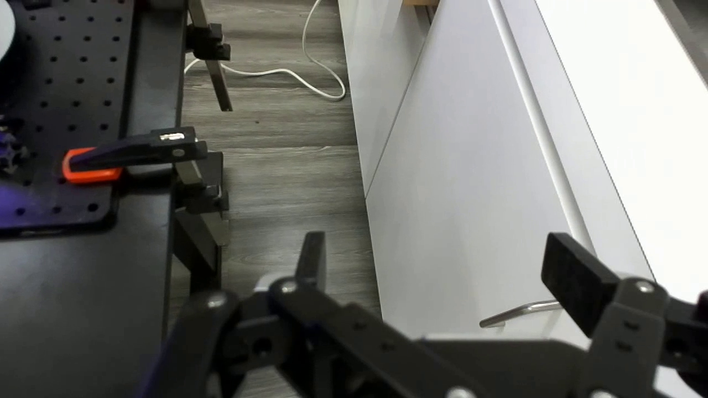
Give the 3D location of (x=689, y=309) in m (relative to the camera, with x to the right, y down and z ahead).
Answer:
(0.092, 0.031, 0.113)

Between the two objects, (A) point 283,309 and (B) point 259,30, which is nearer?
(A) point 283,309

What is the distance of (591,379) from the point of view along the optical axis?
0.239 feet

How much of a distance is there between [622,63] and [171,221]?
0.406m

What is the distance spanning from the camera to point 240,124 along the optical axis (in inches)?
55.82

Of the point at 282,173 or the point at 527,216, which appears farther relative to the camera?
the point at 282,173

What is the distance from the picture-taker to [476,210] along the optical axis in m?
0.495

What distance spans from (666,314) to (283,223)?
122.2cm

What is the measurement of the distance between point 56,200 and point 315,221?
978 millimetres

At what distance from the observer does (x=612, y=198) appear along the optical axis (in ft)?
0.947

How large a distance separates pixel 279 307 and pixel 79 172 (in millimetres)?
319

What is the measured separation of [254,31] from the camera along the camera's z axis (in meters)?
1.607

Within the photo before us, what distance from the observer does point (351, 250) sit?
1.287m

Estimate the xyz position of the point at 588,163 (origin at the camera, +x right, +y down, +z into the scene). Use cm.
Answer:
(17.7, -2.8, 31.0)

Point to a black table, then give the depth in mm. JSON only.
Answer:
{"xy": [82, 288], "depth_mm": 325}

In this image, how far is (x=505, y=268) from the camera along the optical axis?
0.430 m

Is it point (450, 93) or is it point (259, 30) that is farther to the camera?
point (259, 30)

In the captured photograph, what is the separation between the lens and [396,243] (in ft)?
2.861
